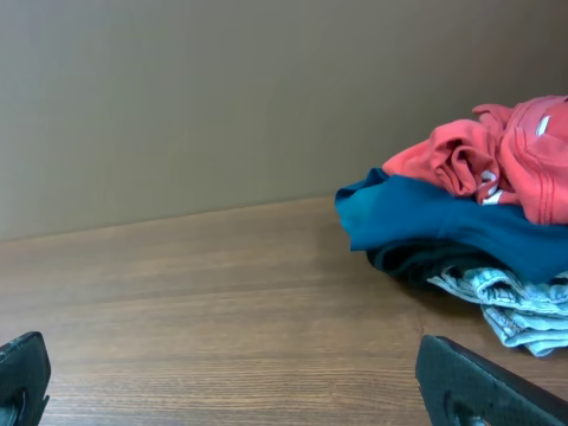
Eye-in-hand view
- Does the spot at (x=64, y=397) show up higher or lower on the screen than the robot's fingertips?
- lower
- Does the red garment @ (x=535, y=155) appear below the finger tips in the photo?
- no
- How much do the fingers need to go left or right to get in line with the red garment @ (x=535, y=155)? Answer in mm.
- right 234 millimetres
